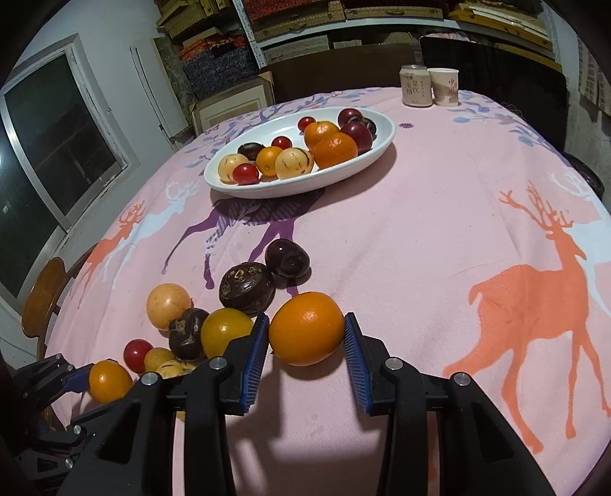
Relative to the camera, pixel column 377, row 377 sits at a depth of 73 millimetres.
The distance from the camera to pixel column 375, row 166 comes out to 245 millimetres.
As for pixel column 156, row 200 and pixel column 440, row 196, the farther away is pixel column 156, row 200.
Pixel column 471, row 289 lies at roughly 125 millimetres from the camera.
The depth of pixel column 243, row 251 is 210 millimetres.
